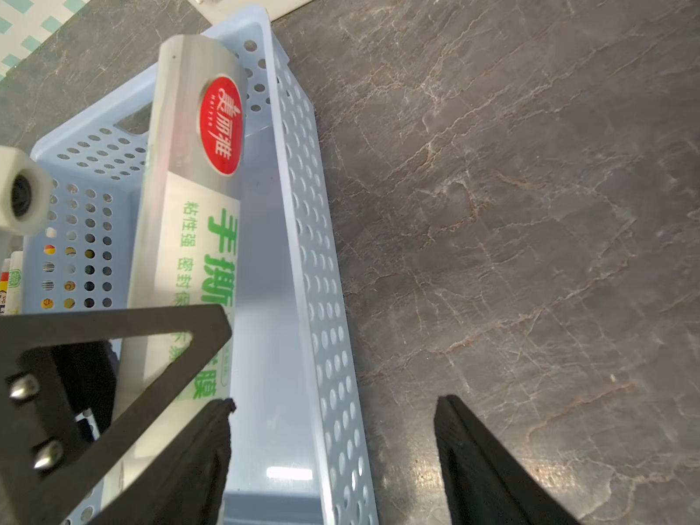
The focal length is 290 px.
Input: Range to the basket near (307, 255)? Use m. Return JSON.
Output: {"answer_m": 0.160}
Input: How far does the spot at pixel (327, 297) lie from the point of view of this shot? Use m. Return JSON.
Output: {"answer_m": 0.184}
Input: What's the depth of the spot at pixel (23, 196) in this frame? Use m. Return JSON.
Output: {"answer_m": 0.123}
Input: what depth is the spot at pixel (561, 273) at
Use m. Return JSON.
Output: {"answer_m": 0.180}
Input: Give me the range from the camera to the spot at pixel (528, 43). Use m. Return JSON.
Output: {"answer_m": 0.198}
